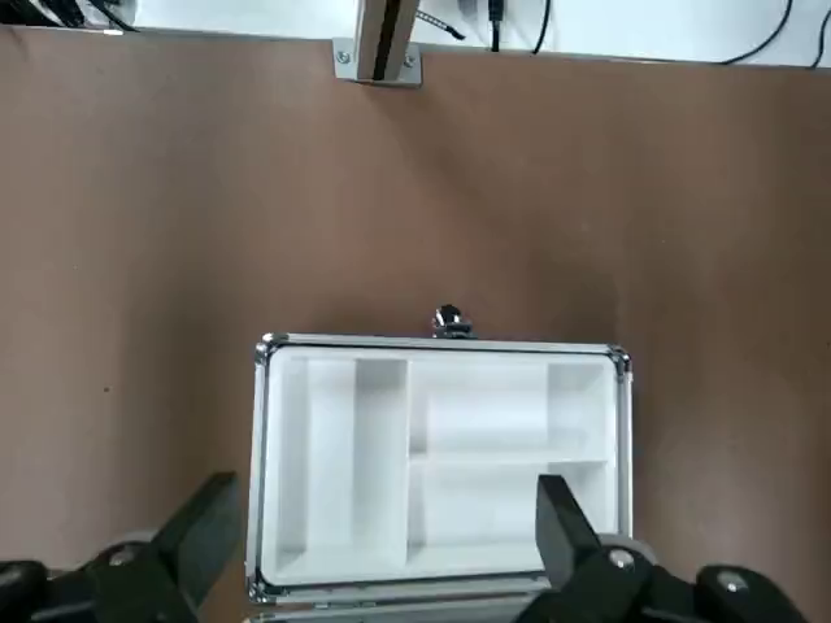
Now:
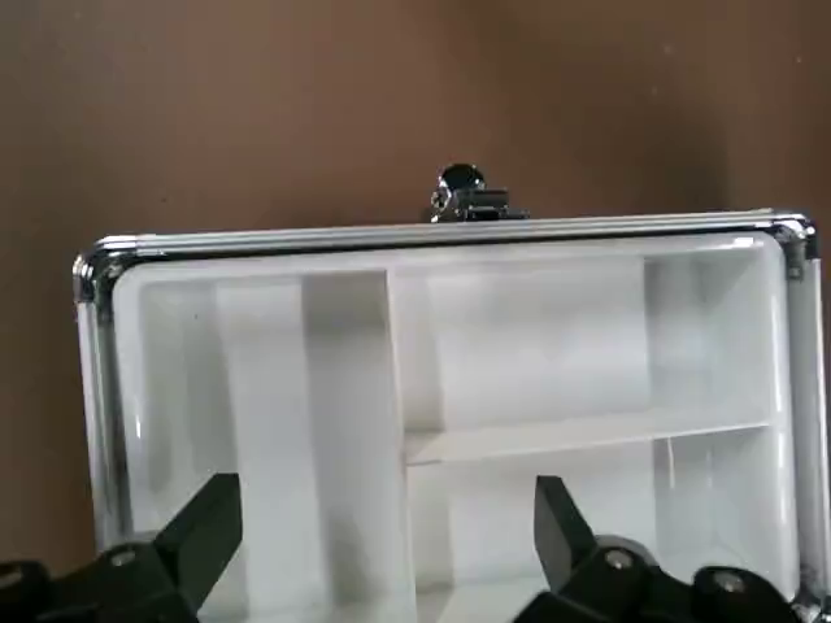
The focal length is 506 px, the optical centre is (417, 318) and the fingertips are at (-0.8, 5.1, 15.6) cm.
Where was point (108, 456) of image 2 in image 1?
[259, 451]
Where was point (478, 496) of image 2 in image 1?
[444, 492]
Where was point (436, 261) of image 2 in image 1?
[434, 358]
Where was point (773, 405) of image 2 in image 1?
[609, 449]
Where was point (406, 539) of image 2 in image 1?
[400, 513]
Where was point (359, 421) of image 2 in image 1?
[380, 441]
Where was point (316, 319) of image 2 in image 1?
[362, 381]
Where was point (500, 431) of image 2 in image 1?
[460, 454]
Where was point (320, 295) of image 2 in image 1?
[366, 368]
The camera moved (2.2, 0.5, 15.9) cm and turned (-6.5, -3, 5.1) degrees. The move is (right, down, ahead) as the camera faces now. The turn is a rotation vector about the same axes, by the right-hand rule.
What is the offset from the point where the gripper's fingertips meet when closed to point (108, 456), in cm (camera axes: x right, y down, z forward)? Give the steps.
In image 1: (259, 451)
Lens distortion: small
Corrected for the turn = (259, 451) rotated by (6.5, 3, -5.1) degrees = (300, 402)
Shift in x = 300 - 108 = 192 px
Pixels from centre = 300 - 417 = -117 px
Depth = (focal length * move right - pixels from centre * move ahead) / shift = (506 * 2.2 - (-117) * 15.9) / 192 = (1113.2 - (-1860.3)) / 192 = 2973.5 / 192 = 15.5 cm
Right of the camera: about -9.6 cm
Down from the camera: about 4.3 cm
From the fingertips = (right, down, depth) - fingertips = (-9.6, 4.3, 15.5) - (-0.8, 5.1, 15.6) = (-8.8, -0.8, -0.1) cm
Between the fingers? no
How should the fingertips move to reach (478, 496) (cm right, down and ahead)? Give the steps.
In image 1: (444, 492)
Lens distortion: small
Corrected for the turn = (444, 492) rotated by (6.5, 3, -5.1) degrees = (482, 427)
Shift in y = 427 - 496 = -69 px
Pixels from centre = 427 - 318 = 109 px
Depth = (focal length * move down - pixels from centre * move ahead) / shift = (506 * 0.5 - 109 * 15.9) / (-69) = (253 - 1733.1) / (-69) = -1480.1 / (-69) = 21.5 cm
Right of the camera = (x - centre x) * depth / focal length = (478 - 417) * 21.5 / 506 = 2.6 cm
Down from the camera = (y - centre y) * depth / focal length = (496 - 318) * 21.5 / 506 = 7.6 cm
From the fingertips = (right, down, depth) - fingertips = (2.6, 7.6, 21.5) - (-0.8, 5.1, 15.6) = (3.4, 2.5, 5.9) cm
Between the fingers? no
